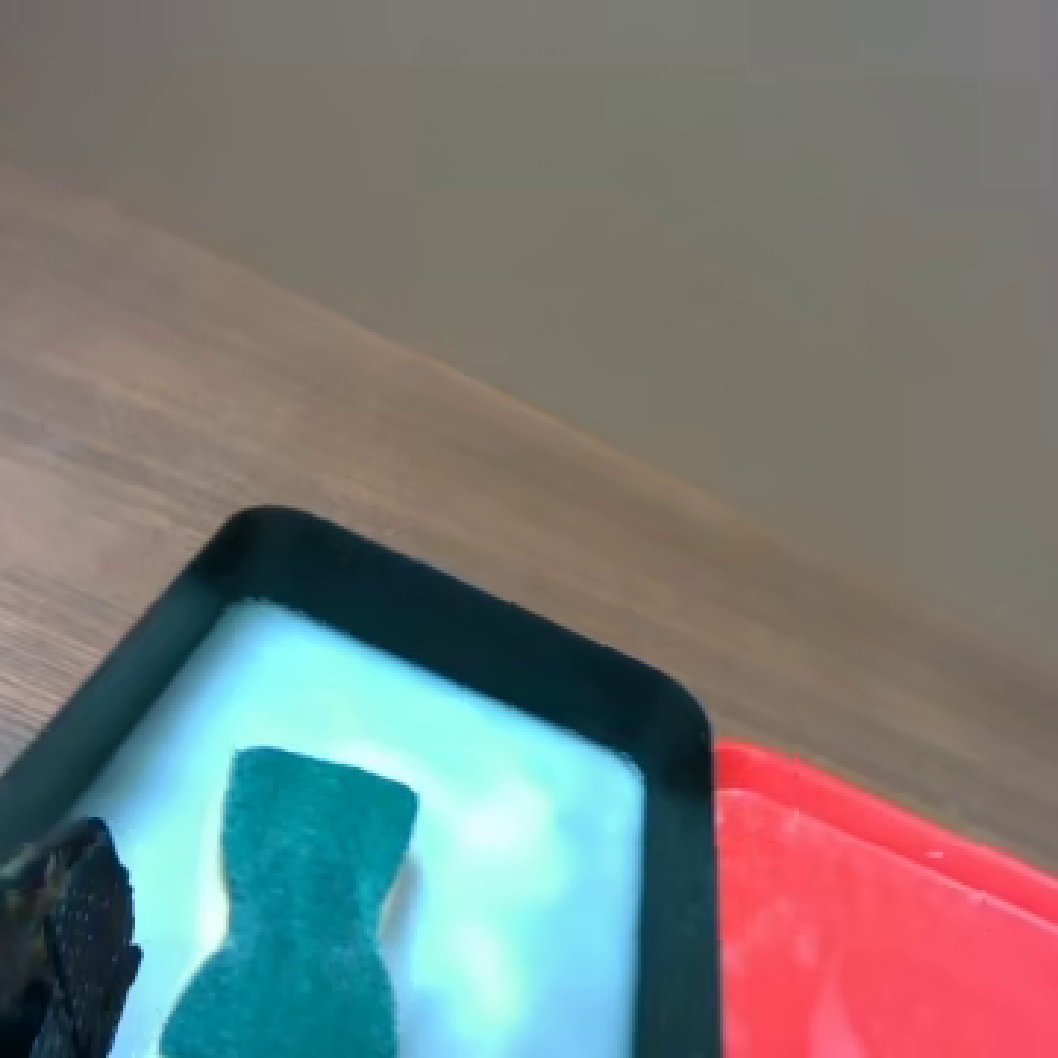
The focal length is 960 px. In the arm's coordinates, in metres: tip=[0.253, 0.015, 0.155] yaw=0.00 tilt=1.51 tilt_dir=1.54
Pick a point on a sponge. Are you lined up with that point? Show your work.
Sponge: at (289, 994)
Spot straight below the gripper: below the picture
Gap right in the picture ≈ -0.009 m
Gap up in the picture ≈ 0.069 m
Picture right, in the arm's axes = (cos(yaw), sin(yaw)) = (cos(0.00), sin(0.00)) = (1.000, 0.000)
Picture up, in the arm's axes = (-sin(yaw), cos(yaw)) = (0.000, 1.000)
Move = gap right * picture right + gap up * picture up = -0.009 * (1.000, 0.000) + 0.069 * (0.000, 1.000) = (-0.009, 0.069) m
New position = tip + move = (0.253, 0.015) + (-0.009, 0.069) = (0.244, 0.084) m
Length of the move = sqrt((-0.009)^2 + 0.069^2) = 0.070 m
Lined up (within 0.02 m)? 0.070 >= 0.02, so no
